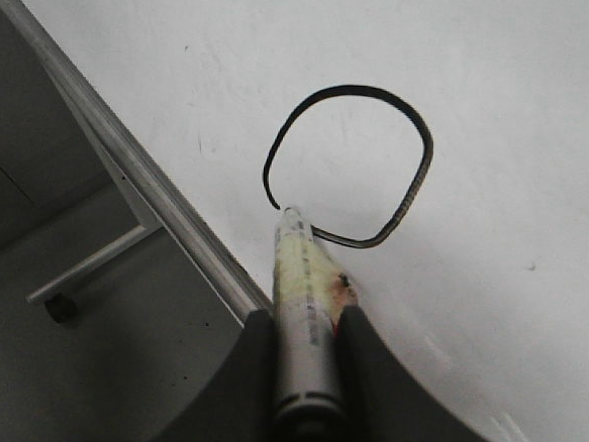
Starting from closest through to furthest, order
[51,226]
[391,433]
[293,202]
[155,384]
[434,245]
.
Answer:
[391,433] → [434,245] → [293,202] → [155,384] → [51,226]

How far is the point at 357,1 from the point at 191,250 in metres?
0.153

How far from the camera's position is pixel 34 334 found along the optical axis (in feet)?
3.860

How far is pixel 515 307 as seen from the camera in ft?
0.508

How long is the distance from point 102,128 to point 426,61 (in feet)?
0.700

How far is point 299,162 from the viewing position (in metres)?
0.203

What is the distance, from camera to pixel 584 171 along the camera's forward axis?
133 millimetres

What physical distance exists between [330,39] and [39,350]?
3.934ft

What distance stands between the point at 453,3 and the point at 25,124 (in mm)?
997

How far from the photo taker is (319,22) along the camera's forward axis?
0.180 m

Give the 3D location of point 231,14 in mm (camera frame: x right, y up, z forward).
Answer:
(-26, 87, 209)

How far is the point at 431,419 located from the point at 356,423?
0.016m

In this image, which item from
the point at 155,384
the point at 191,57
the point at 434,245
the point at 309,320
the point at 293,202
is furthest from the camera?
the point at 155,384

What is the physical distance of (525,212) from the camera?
0.479ft

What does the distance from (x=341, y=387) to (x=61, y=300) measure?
48.42 inches

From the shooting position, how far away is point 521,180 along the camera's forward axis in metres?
0.145

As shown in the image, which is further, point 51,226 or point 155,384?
point 51,226

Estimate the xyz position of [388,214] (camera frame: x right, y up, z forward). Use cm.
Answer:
(3.4, 0.2, 18.0)

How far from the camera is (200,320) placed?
117.8 cm

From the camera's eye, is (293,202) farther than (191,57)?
No

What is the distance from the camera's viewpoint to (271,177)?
0.216 meters

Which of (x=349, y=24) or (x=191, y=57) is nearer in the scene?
(x=349, y=24)

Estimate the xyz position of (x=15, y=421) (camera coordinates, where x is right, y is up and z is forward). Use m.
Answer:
(-0.593, -0.426, 1.084)
